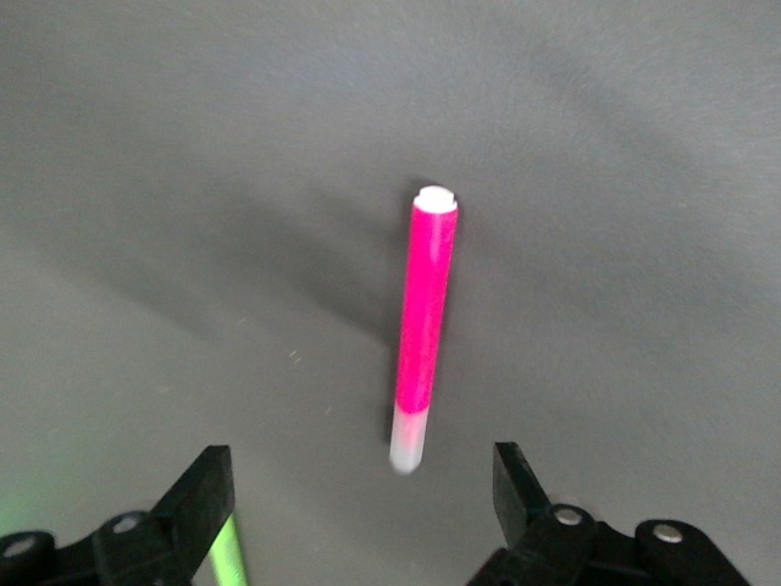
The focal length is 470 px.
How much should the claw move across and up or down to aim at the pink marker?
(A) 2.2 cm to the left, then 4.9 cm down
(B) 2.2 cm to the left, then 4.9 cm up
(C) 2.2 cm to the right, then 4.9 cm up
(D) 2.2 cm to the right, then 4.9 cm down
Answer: (C)
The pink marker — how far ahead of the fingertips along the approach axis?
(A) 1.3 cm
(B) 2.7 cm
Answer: (B)
